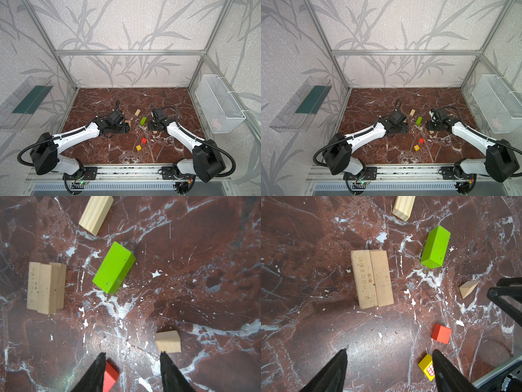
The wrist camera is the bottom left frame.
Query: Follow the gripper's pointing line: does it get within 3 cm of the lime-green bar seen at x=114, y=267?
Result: No
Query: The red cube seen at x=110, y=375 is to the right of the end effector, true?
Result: No
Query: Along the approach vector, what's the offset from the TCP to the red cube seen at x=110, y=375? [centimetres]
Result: Around 3.7 cm
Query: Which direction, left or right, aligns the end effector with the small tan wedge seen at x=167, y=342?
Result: Right
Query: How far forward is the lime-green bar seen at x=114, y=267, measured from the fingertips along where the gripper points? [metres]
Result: Around 0.087 m
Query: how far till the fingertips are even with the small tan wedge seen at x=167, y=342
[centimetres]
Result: Around 3.5 cm
